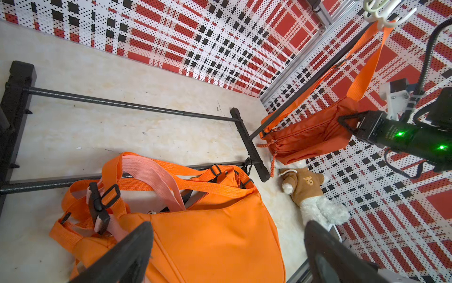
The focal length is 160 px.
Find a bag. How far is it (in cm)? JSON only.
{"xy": [217, 242], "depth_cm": 25.7}
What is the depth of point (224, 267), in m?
0.239
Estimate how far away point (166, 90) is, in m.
0.535
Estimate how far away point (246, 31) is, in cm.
63.0
